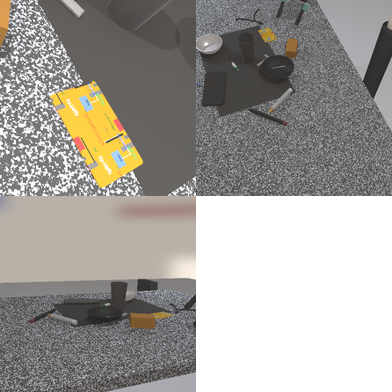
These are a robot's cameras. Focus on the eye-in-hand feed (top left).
farther item, the card at x=97, y=133 vs the surface at x=91, y=22 = the surface at x=91, y=22
Euclidean the surface at x=82, y=160–the card at x=97, y=133 = 3.0 centimeters
distance from camera to the surface at x=82, y=160 = 21.9 centimeters
depth reading for the surface at x=70, y=36 = 27.9 centimeters
range to the surface at x=41, y=133 = 21.1 centimeters
